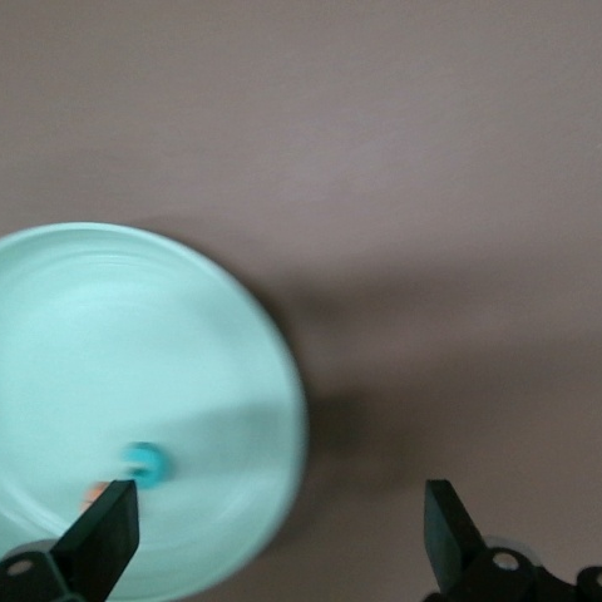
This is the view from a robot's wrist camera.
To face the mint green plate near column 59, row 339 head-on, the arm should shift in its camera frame up.
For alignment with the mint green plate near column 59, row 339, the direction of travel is left.
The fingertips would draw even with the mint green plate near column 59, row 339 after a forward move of 86 mm.
